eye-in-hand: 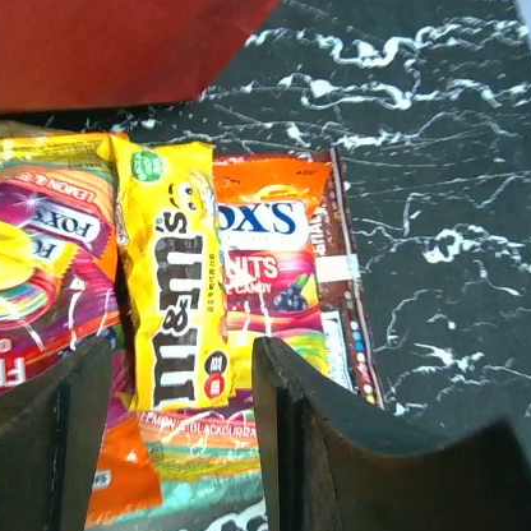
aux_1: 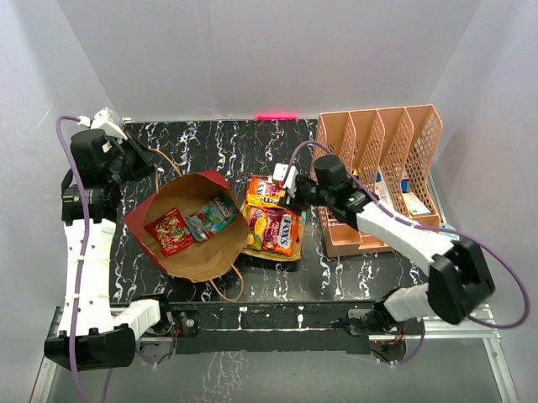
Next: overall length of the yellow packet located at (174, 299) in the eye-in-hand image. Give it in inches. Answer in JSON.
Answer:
{"value_in": 4.5}
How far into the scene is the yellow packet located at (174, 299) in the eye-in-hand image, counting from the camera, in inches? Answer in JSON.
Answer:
{"value_in": 8.2}
